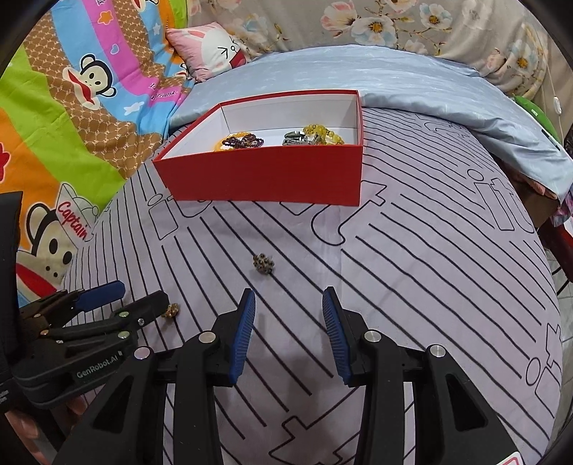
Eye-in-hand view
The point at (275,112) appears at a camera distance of 32.4 centimetres.
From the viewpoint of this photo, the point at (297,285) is 16.9 centimetres away.
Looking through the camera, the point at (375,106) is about 35.3 centimetres away.
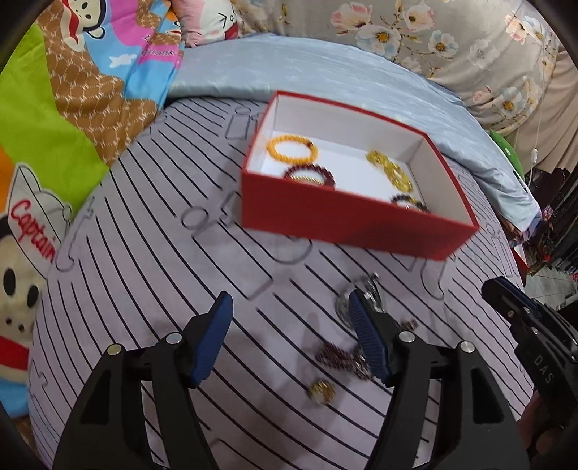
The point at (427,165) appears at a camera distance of 26.3 centimetres.
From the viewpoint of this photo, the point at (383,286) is 18.8 centimetres away.
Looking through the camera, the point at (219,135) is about 27.5 centimetres away.
